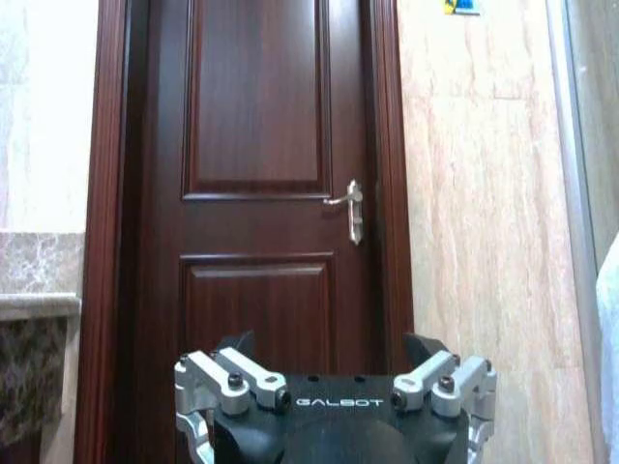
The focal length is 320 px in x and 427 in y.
The range from the camera to pixel (290, 65) is 101cm.
Pixel (5, 60) appears at a camera distance of 84cm.
The z-distance from the camera to pixel (61, 366) is 72cm.
The image puts pixel (60, 159) at a depth of 83cm.
